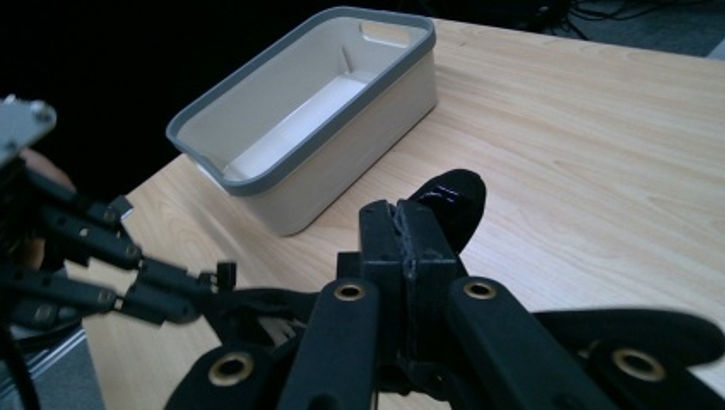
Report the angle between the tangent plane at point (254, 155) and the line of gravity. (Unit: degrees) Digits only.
87
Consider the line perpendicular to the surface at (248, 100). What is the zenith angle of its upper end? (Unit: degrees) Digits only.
87
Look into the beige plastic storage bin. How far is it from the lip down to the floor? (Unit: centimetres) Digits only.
8.6
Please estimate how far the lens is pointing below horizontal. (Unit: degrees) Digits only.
48
